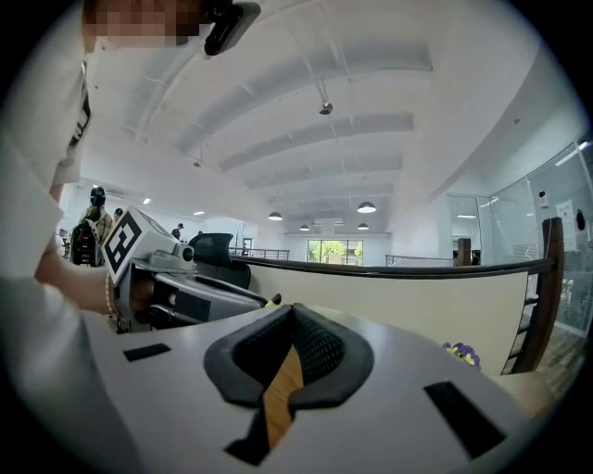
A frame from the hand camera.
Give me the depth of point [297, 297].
2.0 feet
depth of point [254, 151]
11.3 feet
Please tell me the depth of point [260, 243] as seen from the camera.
19.3 feet
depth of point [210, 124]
7.4 feet
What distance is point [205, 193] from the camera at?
13.8 feet
